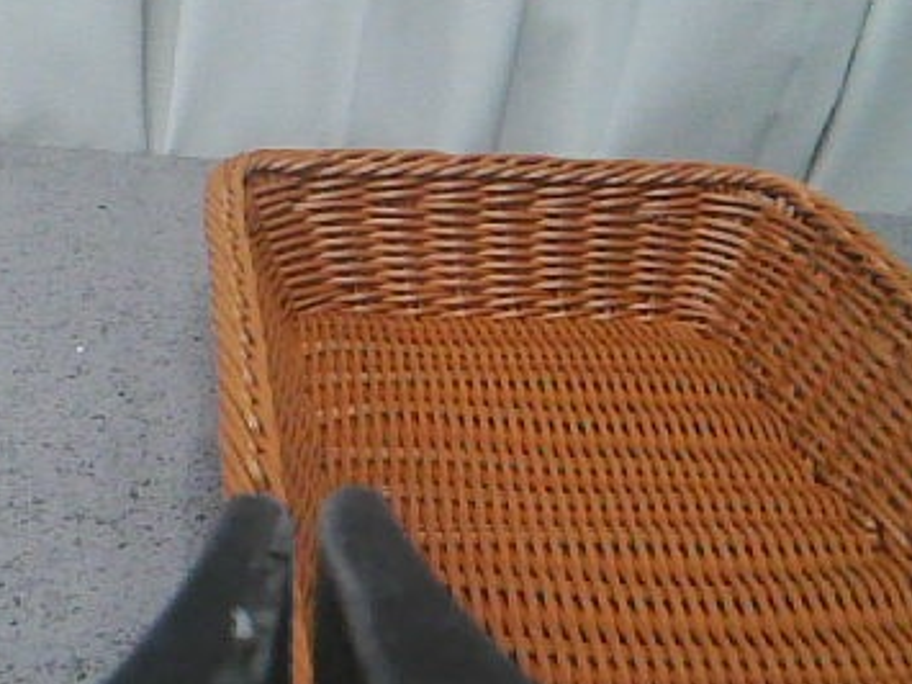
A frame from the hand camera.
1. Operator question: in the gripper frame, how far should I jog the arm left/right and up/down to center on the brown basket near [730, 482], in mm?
The sideways and vertical offset from the gripper's axis to the brown basket near [730, 482] is 143 mm to the right and 133 mm down.
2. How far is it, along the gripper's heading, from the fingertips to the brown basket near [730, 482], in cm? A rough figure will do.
26 cm more.
